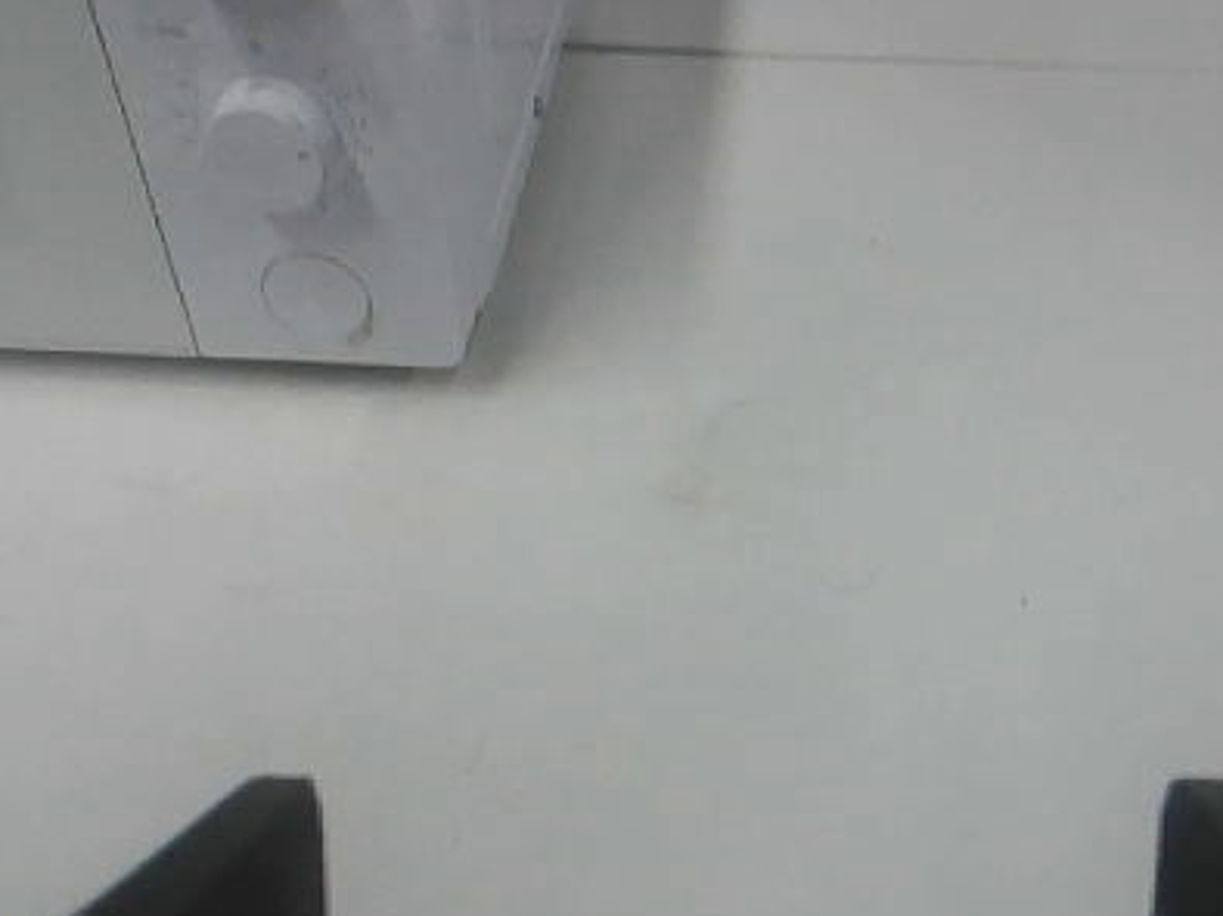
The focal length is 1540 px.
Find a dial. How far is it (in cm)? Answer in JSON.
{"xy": [271, 150], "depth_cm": 46.5}
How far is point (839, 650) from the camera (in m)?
0.478
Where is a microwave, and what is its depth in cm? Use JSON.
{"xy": [128, 72], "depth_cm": 46.9}
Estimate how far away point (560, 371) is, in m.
0.571
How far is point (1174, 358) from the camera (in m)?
0.580
